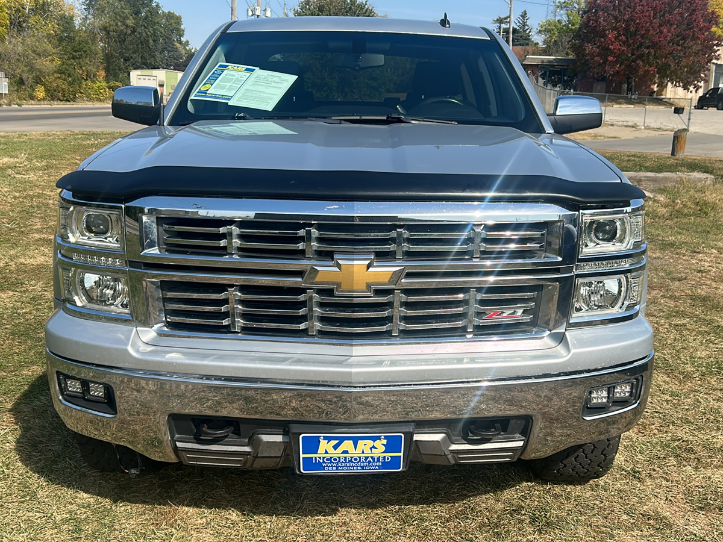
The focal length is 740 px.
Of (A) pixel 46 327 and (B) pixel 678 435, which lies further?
(B) pixel 678 435

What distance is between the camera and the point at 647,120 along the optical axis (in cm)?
3394

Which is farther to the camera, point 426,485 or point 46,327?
point 426,485

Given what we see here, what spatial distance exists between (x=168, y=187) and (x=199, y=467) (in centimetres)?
124

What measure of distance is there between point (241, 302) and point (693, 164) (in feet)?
42.4

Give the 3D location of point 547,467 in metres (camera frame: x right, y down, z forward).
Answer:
(0.73, 0.77, 2.87)

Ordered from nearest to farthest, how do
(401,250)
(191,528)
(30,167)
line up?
(401,250) < (191,528) < (30,167)

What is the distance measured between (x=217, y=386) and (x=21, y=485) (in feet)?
3.99

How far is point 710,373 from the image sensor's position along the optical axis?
415cm

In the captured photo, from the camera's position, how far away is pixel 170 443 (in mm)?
2367

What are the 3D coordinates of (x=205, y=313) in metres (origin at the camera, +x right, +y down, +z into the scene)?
(-0.48, 0.13, 2.31)

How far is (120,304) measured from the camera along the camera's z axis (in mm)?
2354

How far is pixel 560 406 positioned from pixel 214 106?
2084 mm

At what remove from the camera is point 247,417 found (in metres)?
2.27

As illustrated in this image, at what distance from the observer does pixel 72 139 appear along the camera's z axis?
55.8 ft

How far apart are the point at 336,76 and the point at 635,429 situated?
226cm

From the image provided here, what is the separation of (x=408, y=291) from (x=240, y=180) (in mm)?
602

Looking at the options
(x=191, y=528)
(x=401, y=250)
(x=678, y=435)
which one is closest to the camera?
(x=401, y=250)

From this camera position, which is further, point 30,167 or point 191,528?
point 30,167

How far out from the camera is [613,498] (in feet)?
9.36

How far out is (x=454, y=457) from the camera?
237 centimetres

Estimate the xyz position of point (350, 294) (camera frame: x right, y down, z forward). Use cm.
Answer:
(-3, 7, 221)

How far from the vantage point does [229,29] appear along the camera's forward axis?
13.0ft
